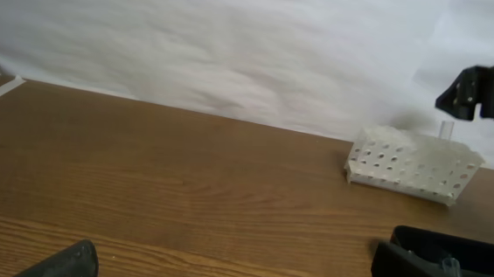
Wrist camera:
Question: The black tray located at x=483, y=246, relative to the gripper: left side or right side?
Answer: Right

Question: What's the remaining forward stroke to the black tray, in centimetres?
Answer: Approximately 19.6 centimeters

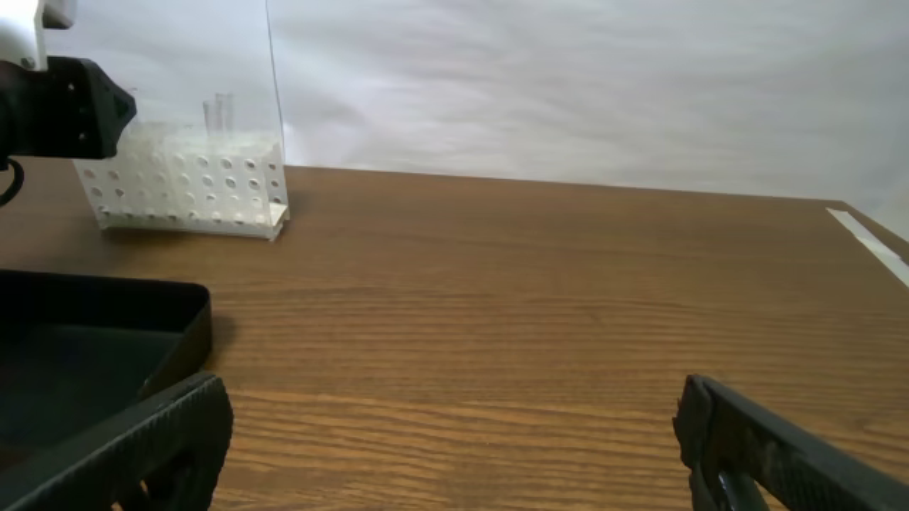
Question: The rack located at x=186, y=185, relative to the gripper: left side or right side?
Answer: Left

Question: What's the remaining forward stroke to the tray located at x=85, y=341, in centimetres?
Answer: Approximately 18.6 centimeters

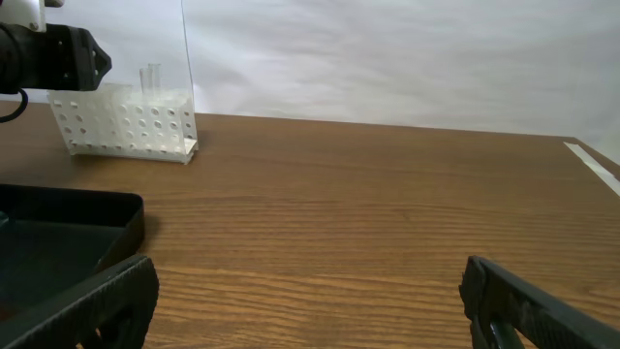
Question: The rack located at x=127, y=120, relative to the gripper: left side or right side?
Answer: Left

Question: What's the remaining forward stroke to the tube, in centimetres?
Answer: Approximately 37.6 centimeters

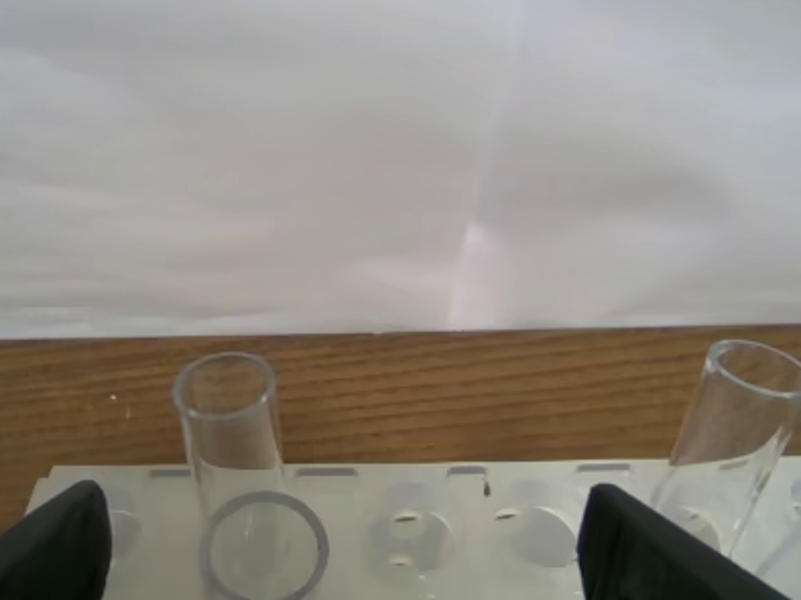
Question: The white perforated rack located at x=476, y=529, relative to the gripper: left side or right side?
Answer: Right

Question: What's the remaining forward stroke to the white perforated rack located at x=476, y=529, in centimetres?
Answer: Approximately 2.7 centimeters

